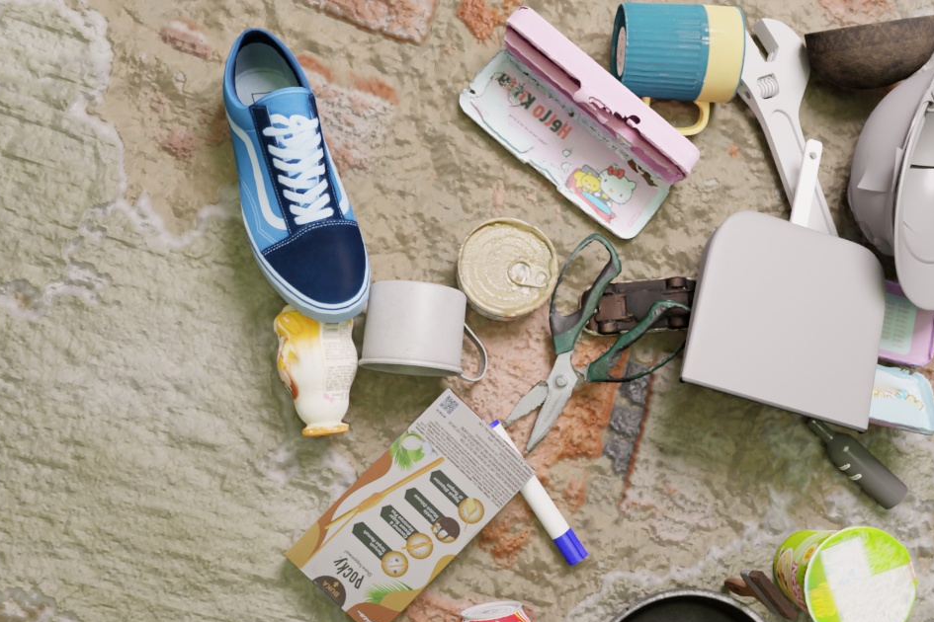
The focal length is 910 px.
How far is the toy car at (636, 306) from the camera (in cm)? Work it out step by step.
Edge pixels: (584, 331), (695, 281)
Physical size ≈ 10.9 cm
Apparent size = √((695 - 584)² + (331 - 281)²) = 122 px
Depth = focal length × physical size / apparent size = 910 × 10.9 / 122 = 81.3 cm
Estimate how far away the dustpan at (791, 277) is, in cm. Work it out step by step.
Edge pixels: (812, 138), (812, 418)
Physical size ≈ 24.0 cm
Apparent size = 418 - 138 = 280 px
Depth = focal length × physical size / apparent size = 910 × 24.0 / 280 = 78.0 cm
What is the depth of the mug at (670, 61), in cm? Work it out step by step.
Edge pixels: (610, 68), (742, 68)
Physical size ≈ 11.9 cm
Apparent size = 742 - 610 = 132 px
Depth = focal length × physical size / apparent size = 910 × 11.9 / 132 = 82.0 cm
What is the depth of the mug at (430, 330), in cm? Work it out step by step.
Edge pixels: (358, 361), (487, 361)
Physical size ≈ 10.7 cm
Apparent size = 487 - 358 = 129 px
Depth = focal length × physical size / apparent size = 910 × 10.7 / 129 = 75.5 cm
